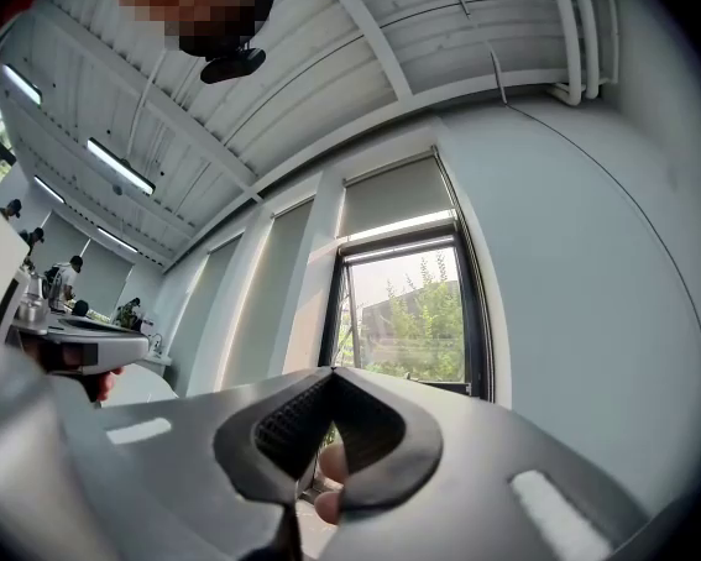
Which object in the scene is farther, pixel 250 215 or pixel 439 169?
pixel 250 215

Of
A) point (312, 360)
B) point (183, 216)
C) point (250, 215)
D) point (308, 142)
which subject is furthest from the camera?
point (183, 216)

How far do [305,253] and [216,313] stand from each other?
0.99m

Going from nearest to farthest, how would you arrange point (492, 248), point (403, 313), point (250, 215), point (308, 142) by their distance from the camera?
1. point (492, 248)
2. point (403, 313)
3. point (308, 142)
4. point (250, 215)

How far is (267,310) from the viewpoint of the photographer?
1.20 meters

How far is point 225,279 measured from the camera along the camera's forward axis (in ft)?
4.68

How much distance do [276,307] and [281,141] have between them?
4.654ft

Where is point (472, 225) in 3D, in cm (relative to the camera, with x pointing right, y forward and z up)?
(48.8, 66.6, 21.4)

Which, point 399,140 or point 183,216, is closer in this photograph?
point 399,140

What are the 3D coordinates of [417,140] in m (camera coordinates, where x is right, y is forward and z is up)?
(0.457, 1.041, 0.919)

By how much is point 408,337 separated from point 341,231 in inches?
29.98

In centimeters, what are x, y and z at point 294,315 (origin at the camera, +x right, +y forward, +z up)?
(-23.7, 77.2, -15.2)

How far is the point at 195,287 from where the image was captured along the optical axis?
2.30 m

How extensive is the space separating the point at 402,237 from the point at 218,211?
8.507 ft

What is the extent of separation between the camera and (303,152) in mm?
1299

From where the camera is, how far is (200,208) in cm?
213.7

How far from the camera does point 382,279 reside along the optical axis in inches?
45.86

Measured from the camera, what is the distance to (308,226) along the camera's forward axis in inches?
40.62

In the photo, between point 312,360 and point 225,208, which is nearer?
point 312,360

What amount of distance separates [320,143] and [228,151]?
1.02 meters

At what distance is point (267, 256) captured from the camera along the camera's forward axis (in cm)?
152.1

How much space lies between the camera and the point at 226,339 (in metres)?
1.23

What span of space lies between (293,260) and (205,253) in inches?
92.17
